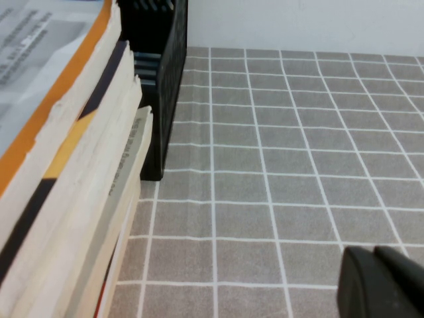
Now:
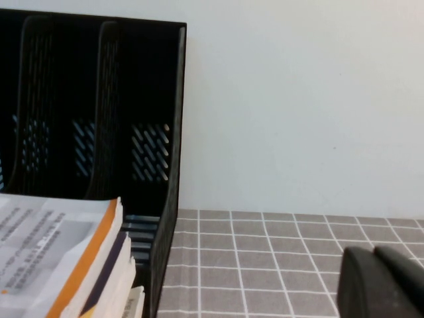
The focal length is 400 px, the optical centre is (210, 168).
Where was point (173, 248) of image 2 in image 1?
[182, 85]
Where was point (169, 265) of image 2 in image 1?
[179, 102]
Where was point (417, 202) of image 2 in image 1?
out of view
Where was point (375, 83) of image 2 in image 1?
out of view
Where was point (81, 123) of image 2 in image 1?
out of view
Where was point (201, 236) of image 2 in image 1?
[213, 75]
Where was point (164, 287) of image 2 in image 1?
[174, 122]
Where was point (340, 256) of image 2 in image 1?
[362, 94]
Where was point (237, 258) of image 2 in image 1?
[251, 96]
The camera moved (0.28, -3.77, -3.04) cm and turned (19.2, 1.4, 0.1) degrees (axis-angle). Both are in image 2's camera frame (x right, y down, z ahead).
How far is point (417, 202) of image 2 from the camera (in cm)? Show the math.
Match in image 1: out of view, so can't triangulate
Estimated depth ≈ 62.8 cm
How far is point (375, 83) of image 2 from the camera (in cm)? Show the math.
Match in image 1: out of view, so can't triangulate
Estimated depth ≈ 55.6 cm
